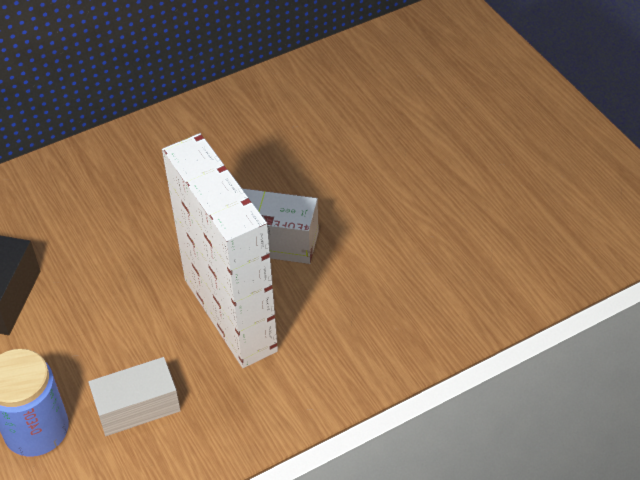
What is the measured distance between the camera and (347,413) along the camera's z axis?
1595 mm

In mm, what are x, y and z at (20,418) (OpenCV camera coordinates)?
(-376, 224, 1484)

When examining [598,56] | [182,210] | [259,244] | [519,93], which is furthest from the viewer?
[598,56]

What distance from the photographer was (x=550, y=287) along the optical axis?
1725mm

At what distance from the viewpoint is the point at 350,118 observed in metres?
1.959

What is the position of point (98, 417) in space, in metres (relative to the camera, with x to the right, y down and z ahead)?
(-0.299, 0.240, 1.599)

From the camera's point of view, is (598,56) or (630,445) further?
(598,56)

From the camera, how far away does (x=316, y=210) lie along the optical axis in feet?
5.748

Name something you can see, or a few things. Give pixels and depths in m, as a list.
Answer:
- jar [30, 404]: 1.476 m
- block [134, 396]: 1.558 m

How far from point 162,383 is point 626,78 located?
212.3cm

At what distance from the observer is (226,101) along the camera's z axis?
1.992m

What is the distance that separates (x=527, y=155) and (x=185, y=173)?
640mm

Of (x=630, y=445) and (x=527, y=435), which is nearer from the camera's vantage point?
(x=527, y=435)

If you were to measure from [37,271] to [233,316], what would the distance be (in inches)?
14.19

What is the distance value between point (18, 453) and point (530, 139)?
0.935 m

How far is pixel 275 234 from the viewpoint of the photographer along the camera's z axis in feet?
5.657

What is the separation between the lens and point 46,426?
4.990ft

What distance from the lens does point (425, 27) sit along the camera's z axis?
210.4cm
